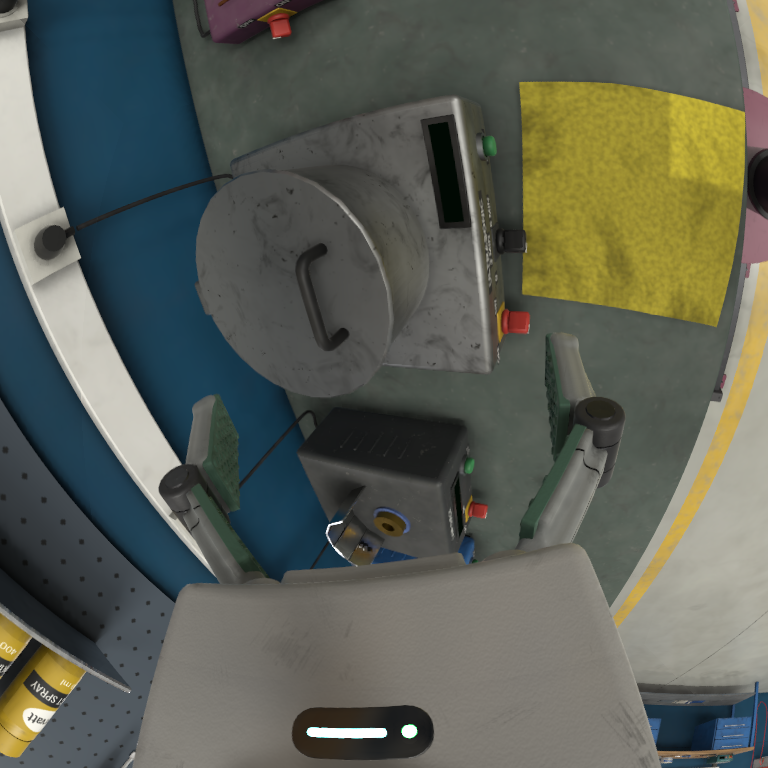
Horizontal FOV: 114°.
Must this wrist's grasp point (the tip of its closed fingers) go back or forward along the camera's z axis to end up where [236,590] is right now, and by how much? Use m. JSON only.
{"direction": "back", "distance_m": 0.099}

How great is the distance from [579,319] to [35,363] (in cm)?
64.2

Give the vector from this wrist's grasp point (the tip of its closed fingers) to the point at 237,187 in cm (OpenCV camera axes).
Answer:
(-11.6, -15.8, 10.7)

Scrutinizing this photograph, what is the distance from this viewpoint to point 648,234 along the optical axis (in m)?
0.309

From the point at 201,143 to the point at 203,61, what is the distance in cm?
13.8

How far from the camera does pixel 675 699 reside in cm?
246.3

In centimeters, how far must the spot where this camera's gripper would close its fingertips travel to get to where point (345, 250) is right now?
14.2

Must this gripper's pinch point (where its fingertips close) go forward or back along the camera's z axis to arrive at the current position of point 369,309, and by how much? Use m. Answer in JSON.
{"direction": "forward", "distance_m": 0.122}

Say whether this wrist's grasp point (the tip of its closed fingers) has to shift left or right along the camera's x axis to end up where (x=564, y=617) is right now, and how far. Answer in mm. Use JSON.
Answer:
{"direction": "right", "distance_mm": 27}

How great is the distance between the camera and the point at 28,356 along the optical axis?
12.34 inches

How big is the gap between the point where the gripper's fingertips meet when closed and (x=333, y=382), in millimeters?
191

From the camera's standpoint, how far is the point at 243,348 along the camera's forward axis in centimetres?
37.7

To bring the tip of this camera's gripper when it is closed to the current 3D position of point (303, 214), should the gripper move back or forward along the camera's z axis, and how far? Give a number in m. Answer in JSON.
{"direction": "forward", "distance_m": 0.098}

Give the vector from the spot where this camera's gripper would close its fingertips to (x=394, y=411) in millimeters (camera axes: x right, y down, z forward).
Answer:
(18, 43, 463)

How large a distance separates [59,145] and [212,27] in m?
0.238

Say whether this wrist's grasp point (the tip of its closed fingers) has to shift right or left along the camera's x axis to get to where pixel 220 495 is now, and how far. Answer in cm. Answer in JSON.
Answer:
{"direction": "left", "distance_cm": 5.7}

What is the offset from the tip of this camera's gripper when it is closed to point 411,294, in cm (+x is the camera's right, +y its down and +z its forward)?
(2.4, -7.8, 16.2)

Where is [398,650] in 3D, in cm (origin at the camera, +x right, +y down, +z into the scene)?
(0.2, 3.8, 4.6)

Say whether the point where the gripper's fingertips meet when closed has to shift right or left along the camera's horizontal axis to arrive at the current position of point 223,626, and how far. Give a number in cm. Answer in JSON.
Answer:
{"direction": "left", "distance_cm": 2.6}

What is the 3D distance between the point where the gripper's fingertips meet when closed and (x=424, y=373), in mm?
396
